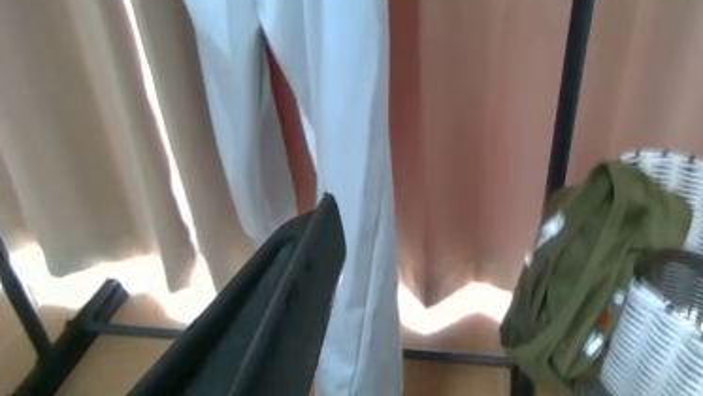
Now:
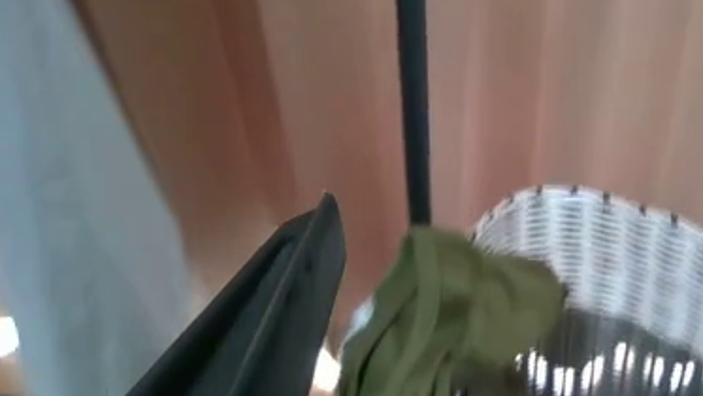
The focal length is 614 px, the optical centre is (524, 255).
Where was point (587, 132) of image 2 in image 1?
[653, 114]
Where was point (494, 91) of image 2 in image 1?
[584, 76]
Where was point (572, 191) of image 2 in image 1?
[663, 153]
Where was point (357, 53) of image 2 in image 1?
[482, 41]
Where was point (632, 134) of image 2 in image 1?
[690, 116]
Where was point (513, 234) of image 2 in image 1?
hidden
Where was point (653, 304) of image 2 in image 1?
out of view
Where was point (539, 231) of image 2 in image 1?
hidden
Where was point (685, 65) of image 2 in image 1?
out of view
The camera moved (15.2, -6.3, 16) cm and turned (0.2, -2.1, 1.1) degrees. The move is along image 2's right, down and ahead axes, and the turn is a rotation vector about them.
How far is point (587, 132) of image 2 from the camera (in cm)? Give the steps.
Match in image 1: (653, 114)
Lens distortion: small
Corrected for the turn = (653, 114) rotated by (-0.2, 2.1, -1.1) degrees = (674, 112)
Disparity in x = 674 - 587 = 87 px
Pixels from centre = 674 - 524 = 150 px
Depth = (focal length × move right - pixels from centre × move ahead) / disparity = (614 × 15.2 - 150 × 16) / 87 = (9332.8 - 2400) / 87 = 6932.8 / 87 = 79.7 cm
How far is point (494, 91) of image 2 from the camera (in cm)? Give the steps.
Match in image 1: (584, 76)
Lens distortion: small
Corrected for the turn = (584, 76) rotated by (-0.2, 2.1, -1.1) degrees = (603, 76)
Disparity in x = 603 - 494 = 109 px
Pixels from centre = 603 - 524 = 79 px
Depth = (focal length × move right - pixels from centre × move ahead) / disparity = (614 × 15.2 - 79 × 16) / 109 = (9332.8 - 1264) / 109 = 8068.8 / 109 = 74.0 cm
